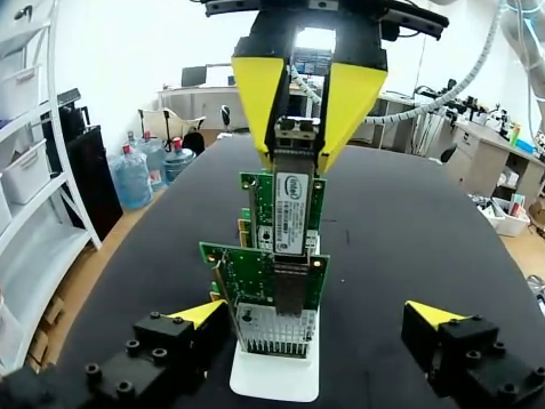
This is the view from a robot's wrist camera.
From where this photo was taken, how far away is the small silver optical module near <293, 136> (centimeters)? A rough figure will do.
8cm.
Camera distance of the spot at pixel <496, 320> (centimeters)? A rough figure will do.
19cm.
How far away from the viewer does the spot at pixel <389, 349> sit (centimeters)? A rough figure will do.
19cm.
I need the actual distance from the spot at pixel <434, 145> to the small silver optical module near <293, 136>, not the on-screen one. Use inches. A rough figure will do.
98in.
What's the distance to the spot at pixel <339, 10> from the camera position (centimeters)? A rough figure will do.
9cm.
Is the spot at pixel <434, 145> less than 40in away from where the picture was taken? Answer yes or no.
No.
